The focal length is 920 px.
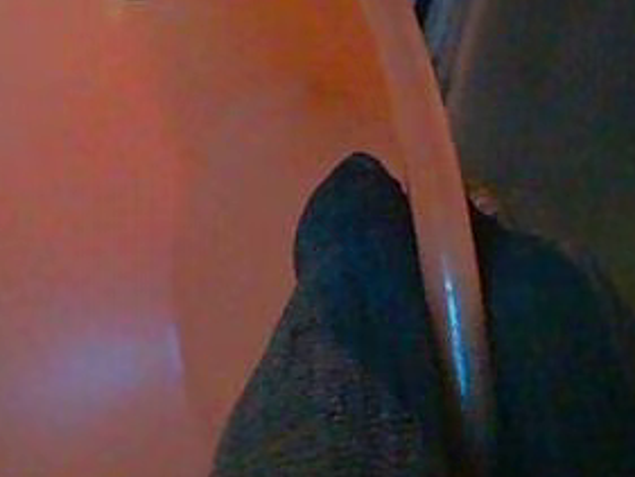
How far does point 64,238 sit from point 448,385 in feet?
0.56

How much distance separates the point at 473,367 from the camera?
2.68 inches

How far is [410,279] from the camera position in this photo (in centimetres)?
7.2

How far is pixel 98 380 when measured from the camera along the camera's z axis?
22.3 cm

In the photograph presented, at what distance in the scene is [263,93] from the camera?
6.26 inches

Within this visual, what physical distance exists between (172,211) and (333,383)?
0.14 meters

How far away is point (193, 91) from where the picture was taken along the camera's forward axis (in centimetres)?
18.4

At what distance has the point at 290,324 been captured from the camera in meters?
0.07

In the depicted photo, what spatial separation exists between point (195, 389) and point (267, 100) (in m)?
0.08

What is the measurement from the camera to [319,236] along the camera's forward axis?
79 mm

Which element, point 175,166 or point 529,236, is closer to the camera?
point 529,236

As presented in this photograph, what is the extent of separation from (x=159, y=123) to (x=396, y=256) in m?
0.14

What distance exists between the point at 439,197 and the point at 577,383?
0.059ft

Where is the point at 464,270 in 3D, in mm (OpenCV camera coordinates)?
(12, 2, 71)

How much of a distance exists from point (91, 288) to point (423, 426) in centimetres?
17.2

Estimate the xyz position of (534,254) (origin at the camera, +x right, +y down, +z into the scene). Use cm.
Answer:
(1.8, 0.1, 7.3)

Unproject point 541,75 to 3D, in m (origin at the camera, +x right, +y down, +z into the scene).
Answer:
(0.128, -0.092, 0.503)

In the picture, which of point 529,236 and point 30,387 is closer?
point 529,236

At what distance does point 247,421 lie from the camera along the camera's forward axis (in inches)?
2.64

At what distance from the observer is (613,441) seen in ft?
0.20
